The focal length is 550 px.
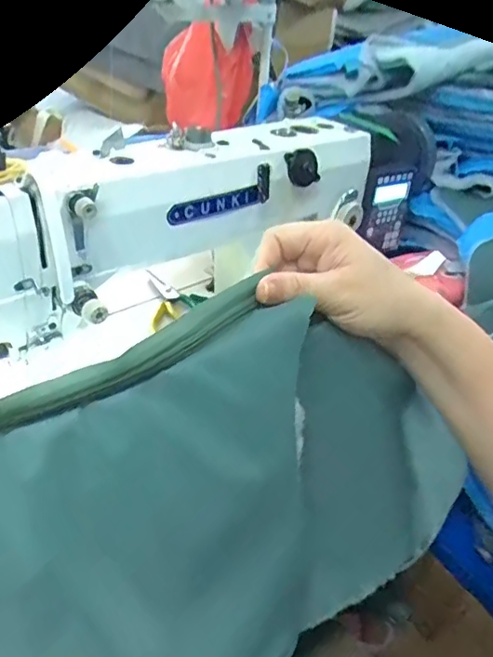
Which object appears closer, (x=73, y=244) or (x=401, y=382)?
(x=401, y=382)

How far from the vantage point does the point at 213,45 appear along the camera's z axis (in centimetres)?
96.7

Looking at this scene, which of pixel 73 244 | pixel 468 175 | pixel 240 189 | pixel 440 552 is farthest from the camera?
pixel 468 175

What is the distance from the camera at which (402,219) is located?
0.794 m

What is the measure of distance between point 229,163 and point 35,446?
37.5cm

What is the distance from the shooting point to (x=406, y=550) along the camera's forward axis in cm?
44.8

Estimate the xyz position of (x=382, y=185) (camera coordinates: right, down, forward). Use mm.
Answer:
(204, -214, 830)

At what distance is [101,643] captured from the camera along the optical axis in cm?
29.4

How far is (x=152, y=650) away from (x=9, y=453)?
6.25 inches

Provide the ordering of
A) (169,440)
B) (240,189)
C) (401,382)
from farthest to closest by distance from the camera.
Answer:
(240,189) → (401,382) → (169,440)

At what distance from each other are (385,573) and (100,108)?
2.109 m

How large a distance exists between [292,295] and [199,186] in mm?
239

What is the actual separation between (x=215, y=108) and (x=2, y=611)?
90.1cm

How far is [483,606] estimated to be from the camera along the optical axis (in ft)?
1.967

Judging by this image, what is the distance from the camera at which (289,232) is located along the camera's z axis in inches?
13.38

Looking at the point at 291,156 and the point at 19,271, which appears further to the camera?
the point at 291,156

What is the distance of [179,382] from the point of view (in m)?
0.291

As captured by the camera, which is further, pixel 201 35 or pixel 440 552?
pixel 201 35

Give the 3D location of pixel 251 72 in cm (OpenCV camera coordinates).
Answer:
(0.9, -46.6, 101.2)

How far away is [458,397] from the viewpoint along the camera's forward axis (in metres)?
0.354

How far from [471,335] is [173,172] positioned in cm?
29.8

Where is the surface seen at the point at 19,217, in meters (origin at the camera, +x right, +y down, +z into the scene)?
(-0.170, -0.083, 0.411)

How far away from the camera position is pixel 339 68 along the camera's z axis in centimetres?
90.4
